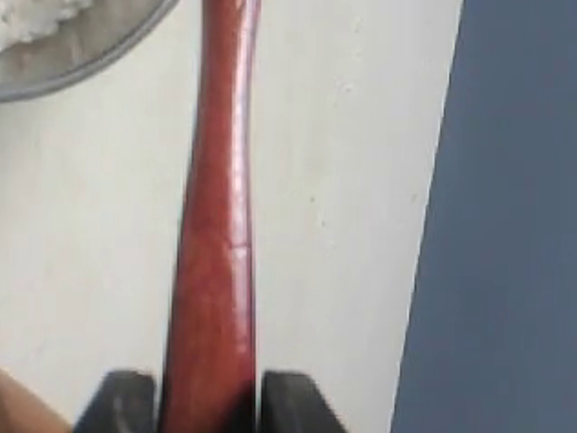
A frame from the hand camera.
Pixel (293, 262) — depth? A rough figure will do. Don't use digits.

forty-three centimetres

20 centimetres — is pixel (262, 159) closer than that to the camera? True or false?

false

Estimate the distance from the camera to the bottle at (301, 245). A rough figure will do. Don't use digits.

no bottle in this image

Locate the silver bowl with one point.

(53, 72)

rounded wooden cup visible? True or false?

false

